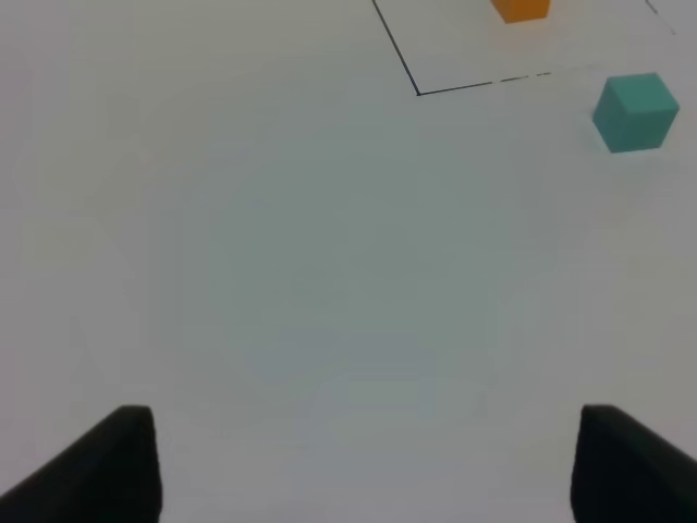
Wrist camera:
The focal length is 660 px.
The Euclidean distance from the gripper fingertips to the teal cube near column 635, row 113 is 43.2 centimetres.
